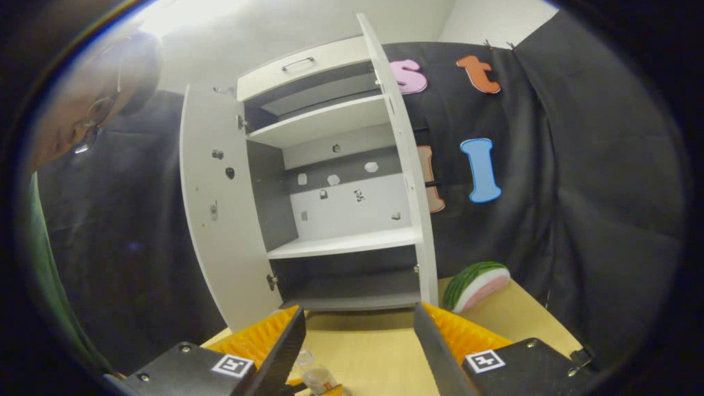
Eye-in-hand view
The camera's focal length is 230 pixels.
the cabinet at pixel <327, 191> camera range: 86 centimeters
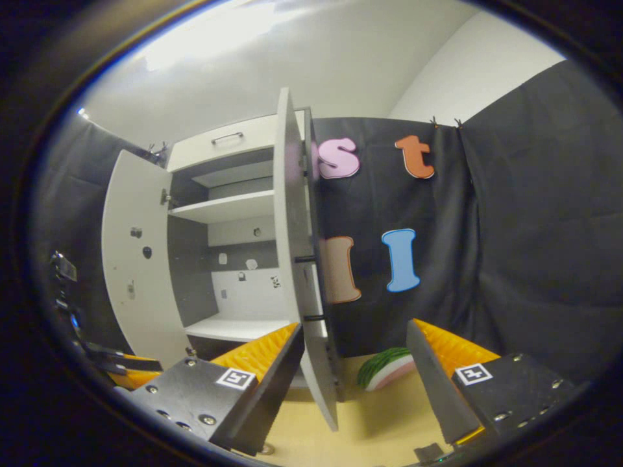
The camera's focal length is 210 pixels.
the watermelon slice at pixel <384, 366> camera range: 56 centimeters
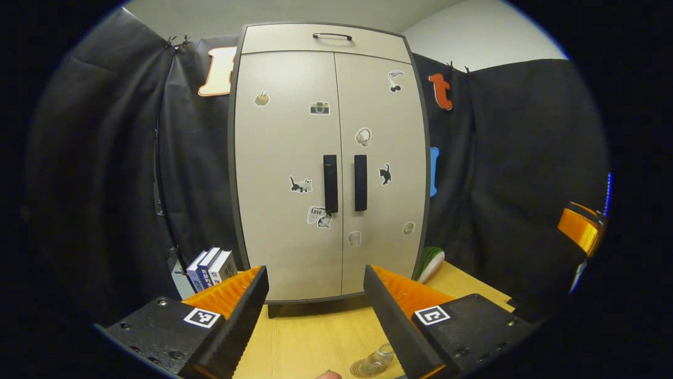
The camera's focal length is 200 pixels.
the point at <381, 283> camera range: 12 centimeters
